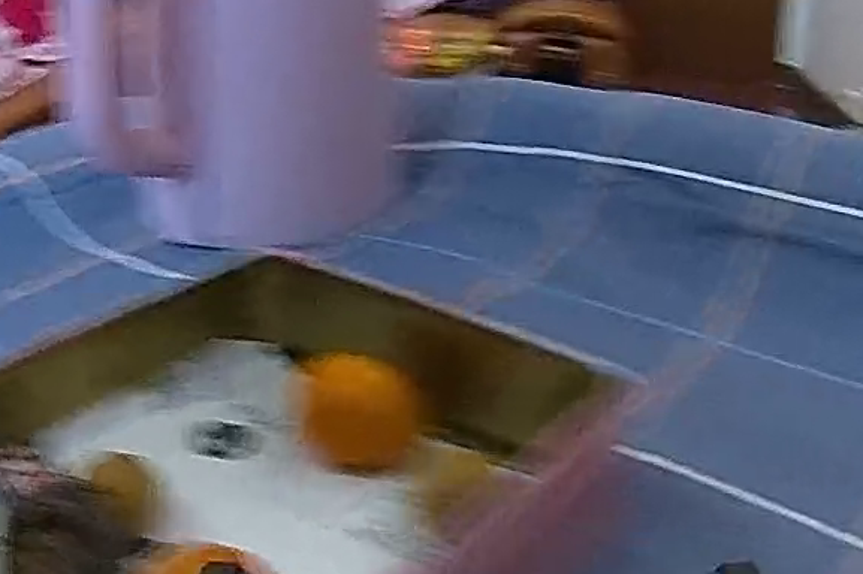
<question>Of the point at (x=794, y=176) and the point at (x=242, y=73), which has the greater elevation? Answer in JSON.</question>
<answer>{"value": "point at (x=242, y=73)"}</answer>
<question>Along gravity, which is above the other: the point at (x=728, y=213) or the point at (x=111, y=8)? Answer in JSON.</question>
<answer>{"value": "point at (x=111, y=8)"}</answer>
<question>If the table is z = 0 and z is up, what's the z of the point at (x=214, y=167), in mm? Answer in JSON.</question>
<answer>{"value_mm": 35}</answer>
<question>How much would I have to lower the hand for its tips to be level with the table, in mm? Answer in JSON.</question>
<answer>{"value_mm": 74}</answer>
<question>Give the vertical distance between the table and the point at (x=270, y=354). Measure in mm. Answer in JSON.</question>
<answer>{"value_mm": 0}</answer>
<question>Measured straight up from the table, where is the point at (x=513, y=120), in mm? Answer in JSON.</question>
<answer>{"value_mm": 36}</answer>
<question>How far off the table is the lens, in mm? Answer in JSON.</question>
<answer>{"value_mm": 169}</answer>
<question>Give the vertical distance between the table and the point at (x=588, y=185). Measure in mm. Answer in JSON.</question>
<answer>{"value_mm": 20}</answer>
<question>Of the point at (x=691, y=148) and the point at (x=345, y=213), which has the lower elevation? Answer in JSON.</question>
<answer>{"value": "point at (x=345, y=213)"}</answer>
